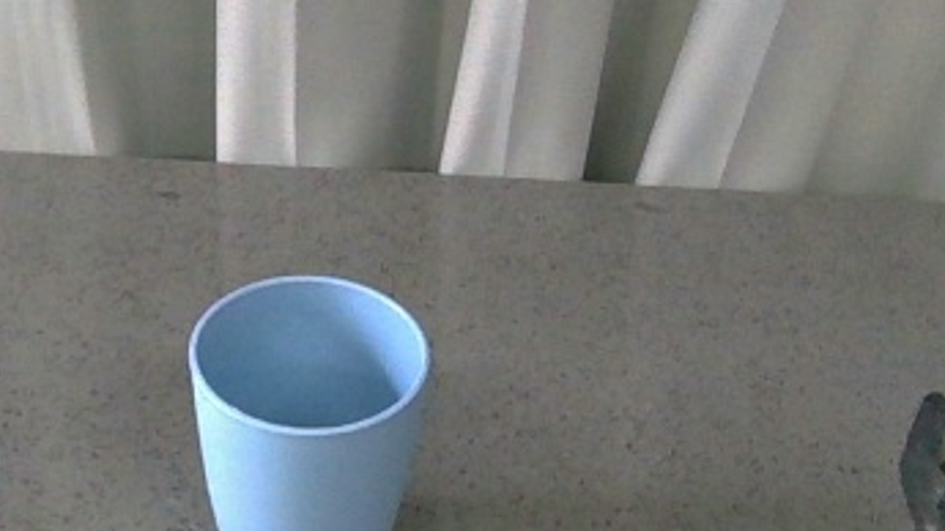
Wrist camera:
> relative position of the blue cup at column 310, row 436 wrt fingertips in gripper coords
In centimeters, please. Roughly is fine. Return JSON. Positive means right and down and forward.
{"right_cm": -2, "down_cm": 15, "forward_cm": 17}
